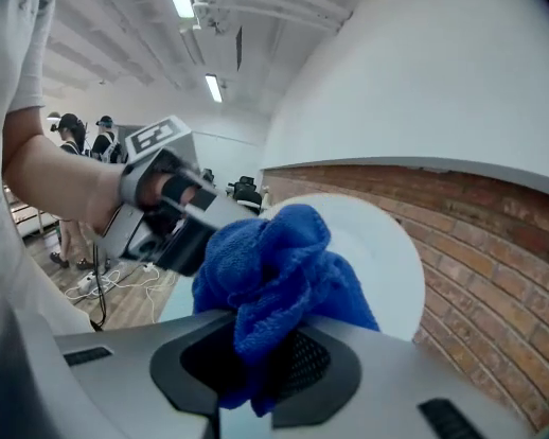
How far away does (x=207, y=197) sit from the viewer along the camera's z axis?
12.5 cm

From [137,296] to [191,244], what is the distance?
6.516 ft

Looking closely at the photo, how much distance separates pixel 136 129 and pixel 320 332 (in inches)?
255.69

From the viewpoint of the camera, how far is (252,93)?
331.0 cm

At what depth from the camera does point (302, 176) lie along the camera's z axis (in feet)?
5.563

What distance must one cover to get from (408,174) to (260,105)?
453.3 cm

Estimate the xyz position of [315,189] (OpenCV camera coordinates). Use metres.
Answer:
(0.352, -0.261, 1.360)

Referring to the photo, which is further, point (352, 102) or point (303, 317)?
point (352, 102)

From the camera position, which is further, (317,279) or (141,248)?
(141,248)

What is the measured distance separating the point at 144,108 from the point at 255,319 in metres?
6.261

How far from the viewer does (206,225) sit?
12.1cm

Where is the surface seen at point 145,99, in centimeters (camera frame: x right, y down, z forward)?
(-383.3, -378.3, 339.9)

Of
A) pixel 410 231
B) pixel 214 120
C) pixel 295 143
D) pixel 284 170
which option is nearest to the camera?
pixel 410 231

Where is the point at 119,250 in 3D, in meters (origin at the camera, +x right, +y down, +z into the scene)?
(-0.141, 0.027, 0.107)

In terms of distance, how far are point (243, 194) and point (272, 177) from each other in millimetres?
948

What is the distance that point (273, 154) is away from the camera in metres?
2.828

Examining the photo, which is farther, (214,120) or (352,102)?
(214,120)

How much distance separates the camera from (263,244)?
0.281 feet

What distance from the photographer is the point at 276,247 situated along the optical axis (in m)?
0.087

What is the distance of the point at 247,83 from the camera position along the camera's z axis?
2864 mm

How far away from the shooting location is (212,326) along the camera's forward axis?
0.220 ft

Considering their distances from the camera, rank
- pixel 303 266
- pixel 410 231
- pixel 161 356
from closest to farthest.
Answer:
pixel 161 356 → pixel 303 266 → pixel 410 231

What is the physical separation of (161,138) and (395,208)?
776mm
